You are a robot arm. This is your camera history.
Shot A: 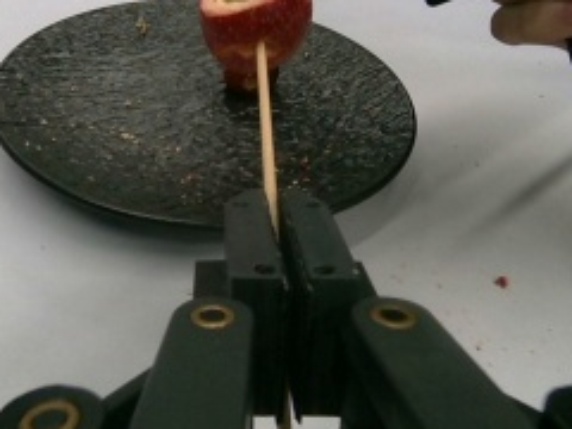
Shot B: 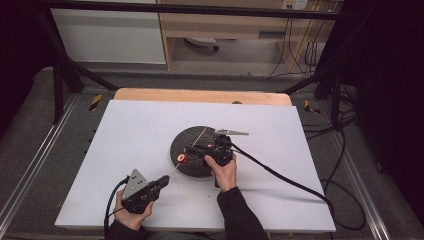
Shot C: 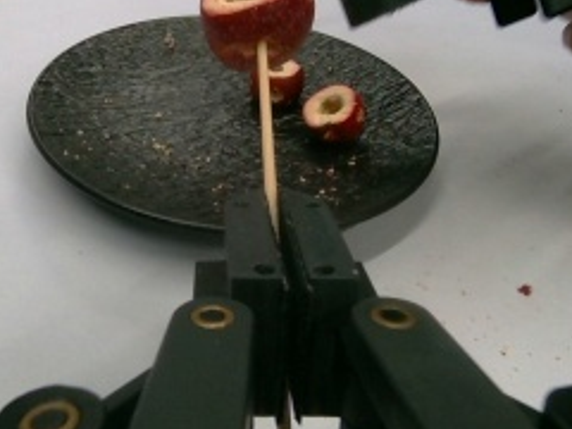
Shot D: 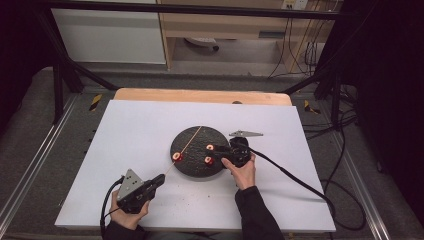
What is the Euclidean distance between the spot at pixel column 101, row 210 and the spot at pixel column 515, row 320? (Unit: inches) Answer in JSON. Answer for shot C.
{"estimate_in": 7.0}

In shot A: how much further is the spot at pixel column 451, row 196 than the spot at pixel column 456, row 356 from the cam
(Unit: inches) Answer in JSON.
{"estimate_in": 7.5}

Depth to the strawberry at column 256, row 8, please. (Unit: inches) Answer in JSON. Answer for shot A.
{"estimate_in": 5.9}

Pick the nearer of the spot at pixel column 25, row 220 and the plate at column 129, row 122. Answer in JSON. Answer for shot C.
{"estimate": "spot at pixel column 25, row 220"}

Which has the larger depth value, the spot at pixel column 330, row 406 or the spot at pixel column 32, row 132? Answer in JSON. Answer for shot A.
{"estimate": "spot at pixel column 32, row 132"}

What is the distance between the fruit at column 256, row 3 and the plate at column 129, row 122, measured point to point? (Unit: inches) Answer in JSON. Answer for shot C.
{"estimate_in": 4.8}

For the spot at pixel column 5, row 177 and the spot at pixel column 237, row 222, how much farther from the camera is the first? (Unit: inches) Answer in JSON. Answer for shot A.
{"estimate_in": 4.8}

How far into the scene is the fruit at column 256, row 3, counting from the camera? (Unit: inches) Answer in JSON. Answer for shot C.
{"estimate_in": 6.3}

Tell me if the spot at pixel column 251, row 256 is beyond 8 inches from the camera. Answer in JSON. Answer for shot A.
{"estimate": false}

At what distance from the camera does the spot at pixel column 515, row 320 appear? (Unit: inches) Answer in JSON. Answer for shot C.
{"estimate_in": 8.5}

